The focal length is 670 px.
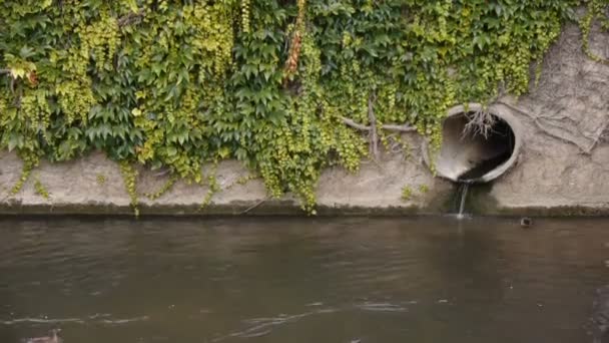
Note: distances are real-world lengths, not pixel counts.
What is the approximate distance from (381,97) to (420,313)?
3.00 m

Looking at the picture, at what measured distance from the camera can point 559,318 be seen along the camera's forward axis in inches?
237

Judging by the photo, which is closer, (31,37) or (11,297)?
(11,297)

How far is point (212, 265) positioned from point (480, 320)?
2840 mm

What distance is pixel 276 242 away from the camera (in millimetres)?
7762

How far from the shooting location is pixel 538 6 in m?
7.80

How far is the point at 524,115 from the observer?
8297 mm

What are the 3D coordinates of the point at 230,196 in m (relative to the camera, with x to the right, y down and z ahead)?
(-0.94, 0.31, 8.51)

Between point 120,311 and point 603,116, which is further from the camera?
point 603,116

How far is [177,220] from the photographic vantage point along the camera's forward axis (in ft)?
27.7

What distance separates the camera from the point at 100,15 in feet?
25.2

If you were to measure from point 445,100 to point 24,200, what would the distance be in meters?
5.41

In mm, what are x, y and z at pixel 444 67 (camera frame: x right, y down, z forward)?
(1702, -1263, 8102)

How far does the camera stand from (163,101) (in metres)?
7.93

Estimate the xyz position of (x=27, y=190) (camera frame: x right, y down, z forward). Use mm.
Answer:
(-3504, 234, 8414)

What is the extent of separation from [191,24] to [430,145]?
3.25m

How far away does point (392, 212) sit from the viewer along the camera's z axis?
855 cm

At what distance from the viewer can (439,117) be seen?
8.18 metres

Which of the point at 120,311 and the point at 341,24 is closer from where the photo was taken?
the point at 120,311

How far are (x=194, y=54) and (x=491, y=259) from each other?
4077mm

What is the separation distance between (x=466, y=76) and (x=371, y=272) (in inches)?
111
